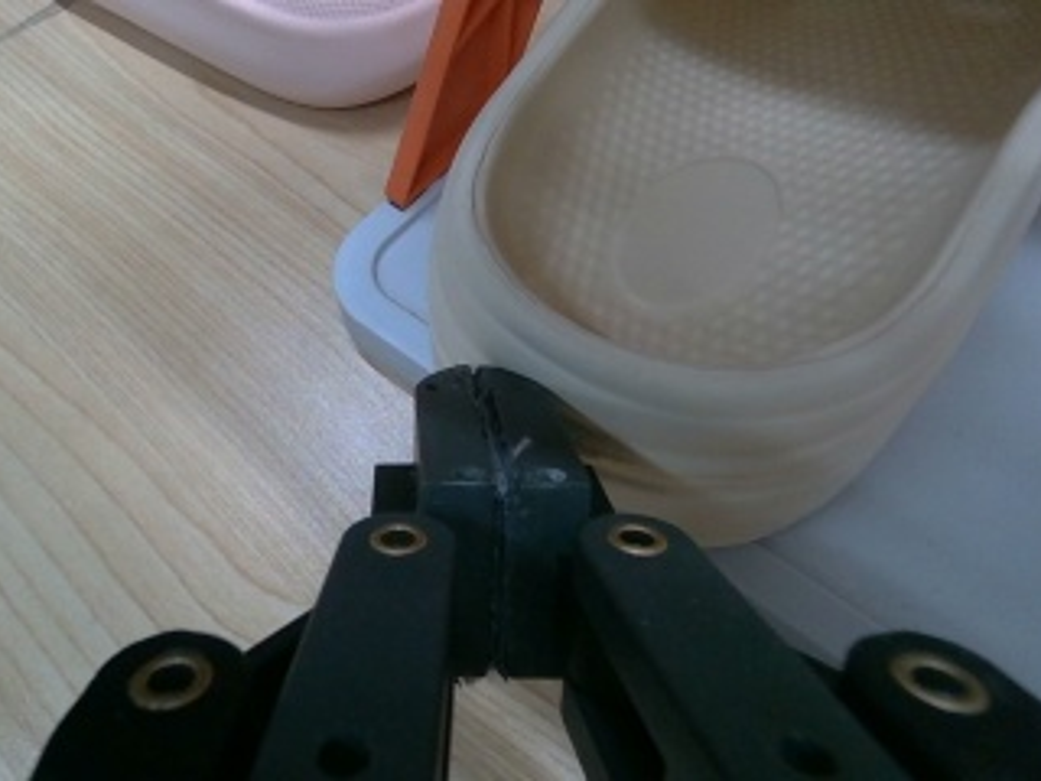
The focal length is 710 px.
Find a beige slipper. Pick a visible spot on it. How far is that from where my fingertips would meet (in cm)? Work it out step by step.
Where the fingertips would meet: at (473, 431), depth ≈ 11.2 cm
Beige slipper: at (772, 209), depth ≈ 12.5 cm
Ahead = object depth - fingertip depth = 12.5 - 11.2 = 1.3 cm
Right of the fingertips ≈ 5.4 cm
Down from the fingertips ≈ -3.8 cm
Distance = sqrt(ahead^2 + right^2 + down^2) = sqrt(1.3^2 + 5.4^2 + (-3.8)^2) = 6.7 cm
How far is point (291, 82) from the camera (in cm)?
20.9
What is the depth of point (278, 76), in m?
0.210
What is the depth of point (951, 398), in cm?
13.5
